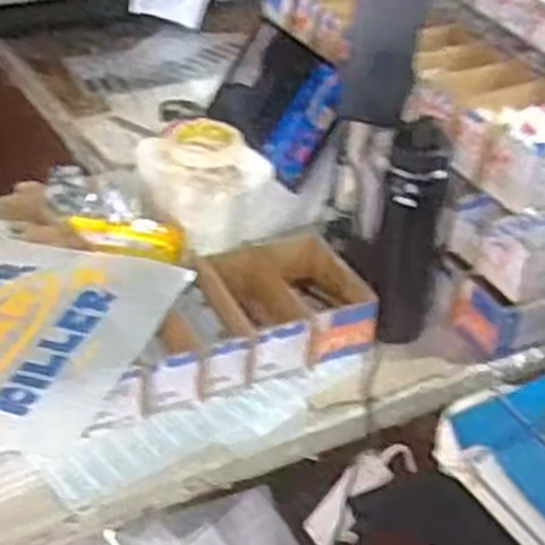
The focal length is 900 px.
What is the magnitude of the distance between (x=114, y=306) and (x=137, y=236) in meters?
0.145

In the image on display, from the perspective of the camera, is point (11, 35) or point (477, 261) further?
point (11, 35)

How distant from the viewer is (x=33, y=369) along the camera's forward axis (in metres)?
0.922

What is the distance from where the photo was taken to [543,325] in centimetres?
113.8

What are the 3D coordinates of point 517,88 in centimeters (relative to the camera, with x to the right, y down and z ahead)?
(34.0, -25.2, 127.8)

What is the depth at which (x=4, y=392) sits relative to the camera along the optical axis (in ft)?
2.921

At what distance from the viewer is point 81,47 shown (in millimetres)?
1953

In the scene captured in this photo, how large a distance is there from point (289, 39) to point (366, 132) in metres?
0.262

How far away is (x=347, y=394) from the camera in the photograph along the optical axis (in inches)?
40.61

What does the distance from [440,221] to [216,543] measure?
55.0 cm

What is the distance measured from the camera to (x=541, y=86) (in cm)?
124.7

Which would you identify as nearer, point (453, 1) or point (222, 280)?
point (222, 280)

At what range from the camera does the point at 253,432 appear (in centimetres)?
97.0

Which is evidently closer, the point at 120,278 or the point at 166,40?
the point at 120,278

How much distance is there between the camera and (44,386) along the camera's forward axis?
2.979 ft

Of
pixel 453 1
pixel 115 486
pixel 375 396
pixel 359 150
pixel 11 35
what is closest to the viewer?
pixel 115 486

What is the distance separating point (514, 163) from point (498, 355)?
9.48 inches

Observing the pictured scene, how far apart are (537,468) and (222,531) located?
682 millimetres

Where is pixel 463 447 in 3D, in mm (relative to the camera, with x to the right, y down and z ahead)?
(156, 143, 724)

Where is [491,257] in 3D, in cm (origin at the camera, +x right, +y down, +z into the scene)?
(26.3, -1.6, 108.5)

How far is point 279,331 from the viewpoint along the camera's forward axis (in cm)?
102.3

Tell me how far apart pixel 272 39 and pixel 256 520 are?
0.701 metres

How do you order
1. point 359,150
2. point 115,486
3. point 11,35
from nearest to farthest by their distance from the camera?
point 115,486 < point 359,150 < point 11,35
